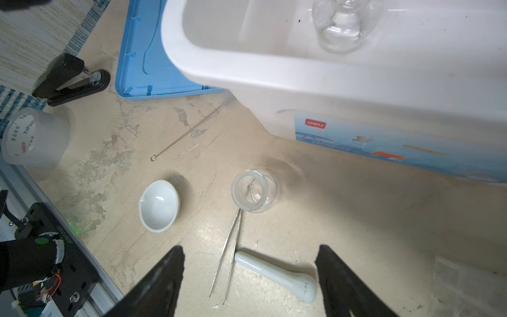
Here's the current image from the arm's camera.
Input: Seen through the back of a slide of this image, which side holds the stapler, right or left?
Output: right
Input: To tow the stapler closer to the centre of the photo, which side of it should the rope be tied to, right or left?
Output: right
